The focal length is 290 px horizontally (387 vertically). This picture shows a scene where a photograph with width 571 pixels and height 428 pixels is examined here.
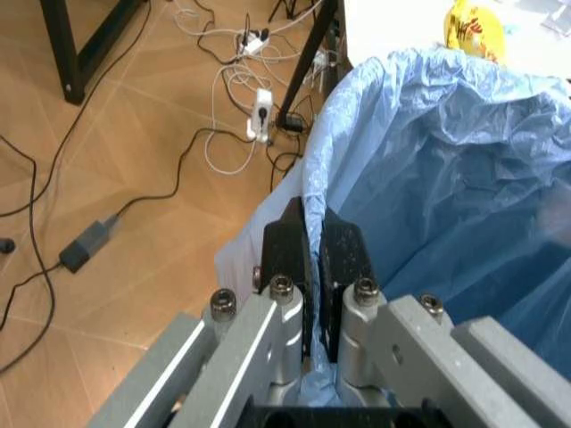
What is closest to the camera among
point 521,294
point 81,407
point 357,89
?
point 357,89

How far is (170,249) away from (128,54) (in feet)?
2.609

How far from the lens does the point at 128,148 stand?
1.067 m

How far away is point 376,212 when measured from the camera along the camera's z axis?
203mm

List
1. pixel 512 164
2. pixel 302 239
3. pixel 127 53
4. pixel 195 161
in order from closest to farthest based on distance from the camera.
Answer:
pixel 302 239
pixel 512 164
pixel 195 161
pixel 127 53

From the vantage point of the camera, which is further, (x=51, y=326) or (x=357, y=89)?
(x=51, y=326)

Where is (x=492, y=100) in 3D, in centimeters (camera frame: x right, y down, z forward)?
(11.1, -4.6, 15.3)

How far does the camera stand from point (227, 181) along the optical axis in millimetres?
1147

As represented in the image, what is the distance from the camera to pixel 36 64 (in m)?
1.111

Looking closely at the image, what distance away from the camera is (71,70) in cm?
100.4

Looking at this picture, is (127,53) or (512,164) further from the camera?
(127,53)

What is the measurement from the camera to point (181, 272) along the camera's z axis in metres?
0.920

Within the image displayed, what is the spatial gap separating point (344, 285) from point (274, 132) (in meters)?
1.292

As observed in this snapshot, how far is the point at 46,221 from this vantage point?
0.859 metres

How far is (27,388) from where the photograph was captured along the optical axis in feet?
2.218

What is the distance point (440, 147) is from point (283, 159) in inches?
44.88

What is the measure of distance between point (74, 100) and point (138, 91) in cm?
23.5

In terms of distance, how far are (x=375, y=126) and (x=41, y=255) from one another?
1.004 meters

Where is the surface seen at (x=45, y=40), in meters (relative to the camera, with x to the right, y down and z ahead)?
(-0.993, -0.542, 1.184)

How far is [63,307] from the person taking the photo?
0.774 metres

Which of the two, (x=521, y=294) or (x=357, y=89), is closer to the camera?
(x=357, y=89)

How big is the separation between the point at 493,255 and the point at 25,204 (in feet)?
3.762

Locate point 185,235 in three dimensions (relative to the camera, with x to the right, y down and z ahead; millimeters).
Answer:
(-340, 54, 982)
